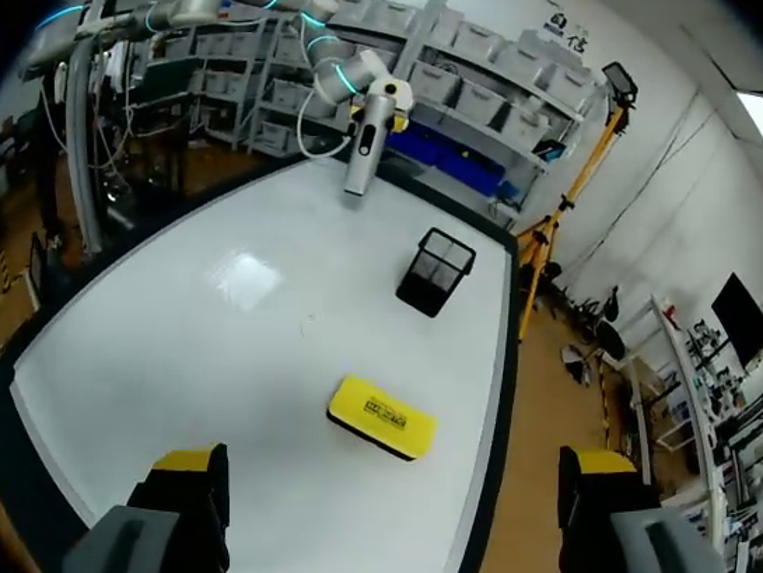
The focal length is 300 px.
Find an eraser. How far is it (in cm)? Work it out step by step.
Location: (378, 413)
Opposite edges: (335, 392), (432, 445)
Span in the image = √((432 - 335)² + (445 - 392)²) = 111 px
Real span ≈ 11.5 cm
Distance = focal length · real span / span in the image = 300 · 11.5 / 111 = 31.1 cm
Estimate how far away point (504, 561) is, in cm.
88.5
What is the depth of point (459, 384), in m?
0.38
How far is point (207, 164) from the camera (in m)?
1.95
